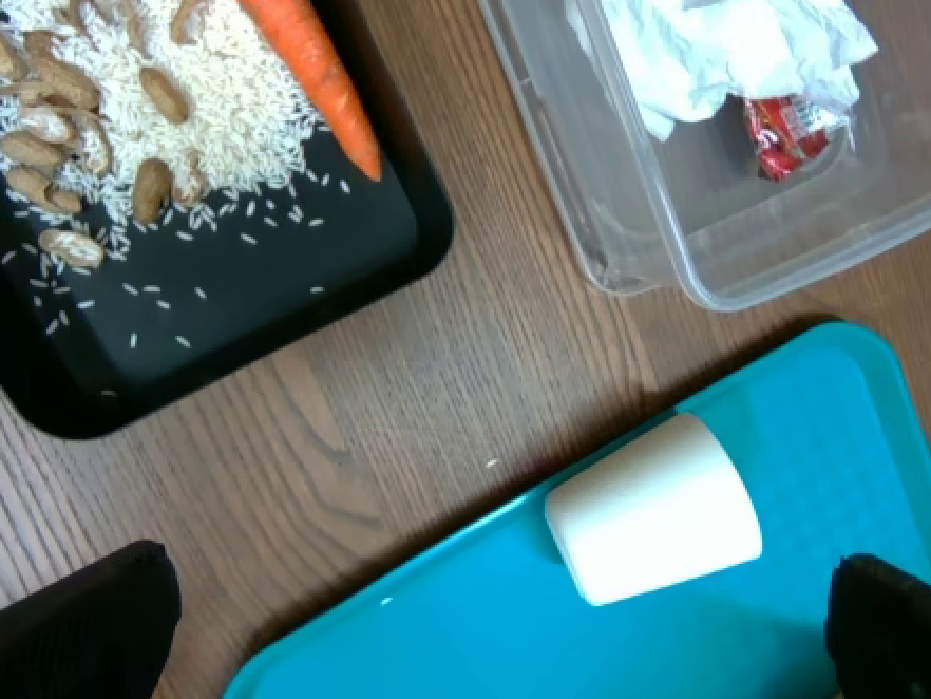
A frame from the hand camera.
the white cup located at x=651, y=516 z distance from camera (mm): 319
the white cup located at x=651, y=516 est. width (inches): 3.6
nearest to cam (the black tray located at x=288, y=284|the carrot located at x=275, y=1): carrot
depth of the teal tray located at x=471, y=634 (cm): 36.0
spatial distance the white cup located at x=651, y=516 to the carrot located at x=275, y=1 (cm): 27.4
